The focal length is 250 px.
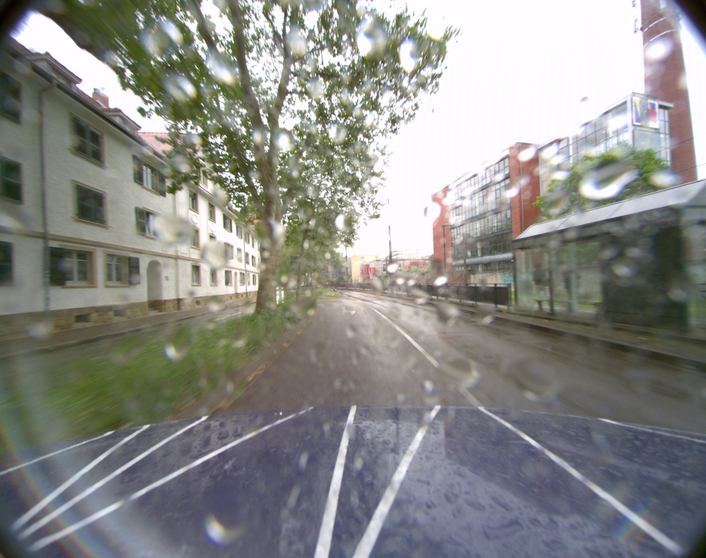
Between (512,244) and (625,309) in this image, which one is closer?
(625,309)

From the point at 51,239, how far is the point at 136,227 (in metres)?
4.44

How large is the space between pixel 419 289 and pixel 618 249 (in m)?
13.1

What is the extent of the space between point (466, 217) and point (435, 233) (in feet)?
28.9

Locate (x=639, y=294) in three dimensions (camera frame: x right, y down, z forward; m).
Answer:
(6.40, 0.29, 5.56)

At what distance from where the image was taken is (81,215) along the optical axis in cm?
1102

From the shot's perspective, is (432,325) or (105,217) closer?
(432,325)

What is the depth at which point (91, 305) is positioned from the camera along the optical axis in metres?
11.3

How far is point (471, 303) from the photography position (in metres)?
12.5

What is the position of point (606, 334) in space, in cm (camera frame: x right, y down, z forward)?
(612, 128, 603)

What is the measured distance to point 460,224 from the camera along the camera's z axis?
1596 inches

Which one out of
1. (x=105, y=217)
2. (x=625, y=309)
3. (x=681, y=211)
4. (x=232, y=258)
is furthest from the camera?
(x=232, y=258)

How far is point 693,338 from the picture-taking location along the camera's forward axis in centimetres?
481

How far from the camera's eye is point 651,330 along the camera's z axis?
17.6ft

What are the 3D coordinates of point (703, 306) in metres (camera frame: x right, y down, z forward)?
(6.60, 0.47, 4.69)

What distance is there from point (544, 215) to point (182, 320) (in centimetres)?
3283

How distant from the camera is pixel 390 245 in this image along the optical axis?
26.1 metres

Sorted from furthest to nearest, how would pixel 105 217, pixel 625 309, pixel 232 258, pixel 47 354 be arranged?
pixel 232 258, pixel 105 217, pixel 47 354, pixel 625 309

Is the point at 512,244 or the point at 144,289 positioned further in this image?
the point at 144,289

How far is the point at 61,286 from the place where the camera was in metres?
10.0

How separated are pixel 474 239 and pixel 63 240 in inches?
1623

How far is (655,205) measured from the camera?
557 centimetres

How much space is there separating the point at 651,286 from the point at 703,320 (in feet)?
3.03
